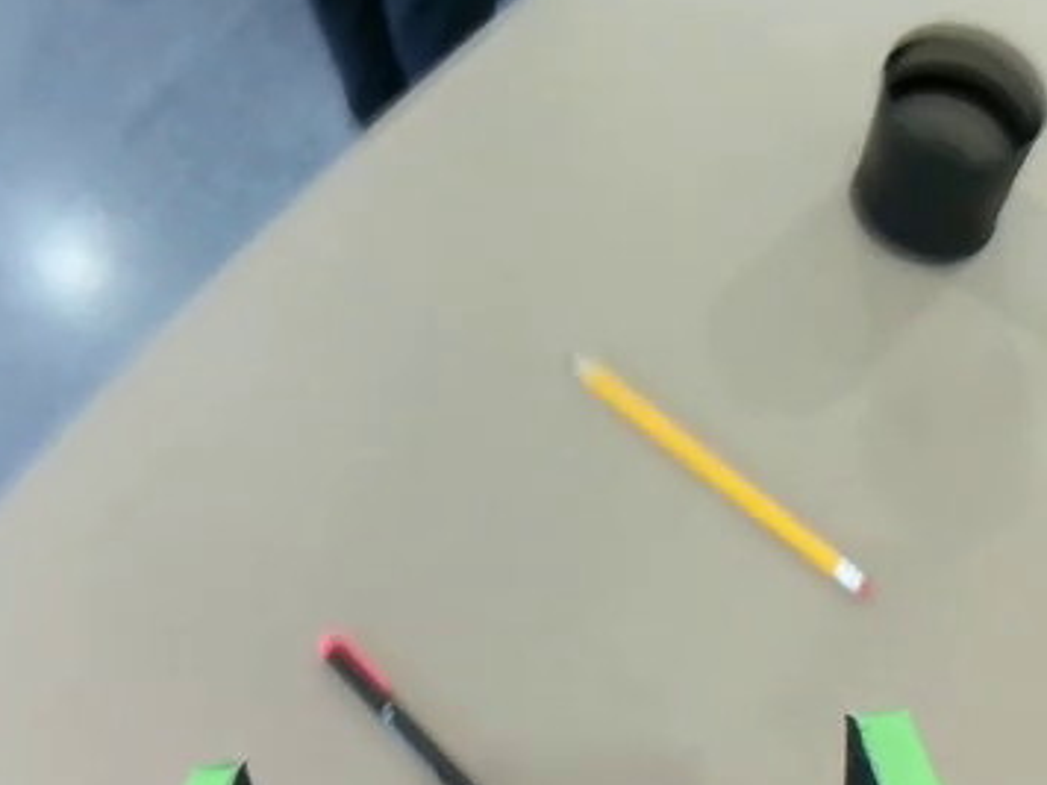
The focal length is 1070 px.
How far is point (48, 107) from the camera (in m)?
1.884
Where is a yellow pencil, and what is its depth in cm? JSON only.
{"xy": [595, 374], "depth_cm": 52.6}
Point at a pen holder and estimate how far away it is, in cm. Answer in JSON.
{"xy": [960, 116], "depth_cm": 49.5}
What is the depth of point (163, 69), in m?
1.870
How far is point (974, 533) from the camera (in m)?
0.482
